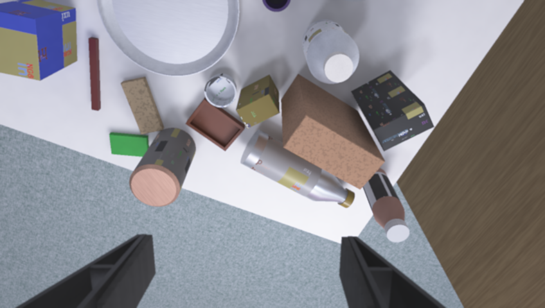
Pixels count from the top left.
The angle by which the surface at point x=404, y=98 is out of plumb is 0 degrees.
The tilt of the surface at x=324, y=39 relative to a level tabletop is 59 degrees.
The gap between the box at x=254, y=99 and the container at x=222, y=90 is 0.005 m.
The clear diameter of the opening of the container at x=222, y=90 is 0.041 m.
